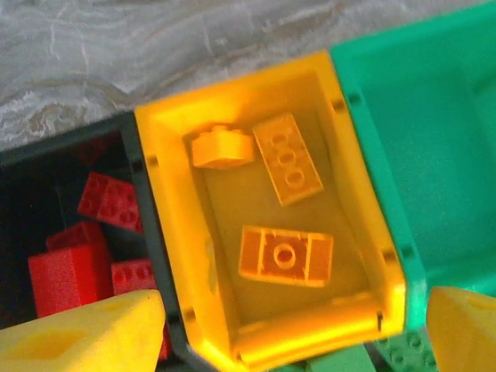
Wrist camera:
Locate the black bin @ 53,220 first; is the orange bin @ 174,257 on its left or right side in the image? right
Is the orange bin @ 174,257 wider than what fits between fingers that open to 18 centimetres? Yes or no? no
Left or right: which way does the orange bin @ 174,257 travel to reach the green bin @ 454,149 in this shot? right
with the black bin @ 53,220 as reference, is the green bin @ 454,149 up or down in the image up
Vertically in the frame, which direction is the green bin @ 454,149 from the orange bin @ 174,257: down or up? up
